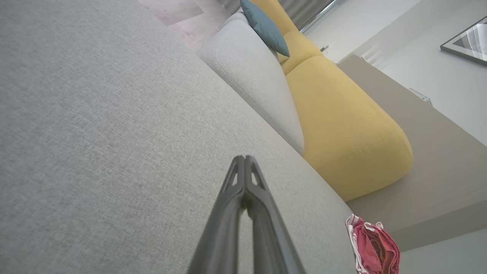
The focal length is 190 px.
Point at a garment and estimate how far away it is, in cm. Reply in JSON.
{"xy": [374, 247], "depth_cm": 43.2}
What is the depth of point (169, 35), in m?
0.36
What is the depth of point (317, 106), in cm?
100.9
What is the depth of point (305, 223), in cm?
32.7
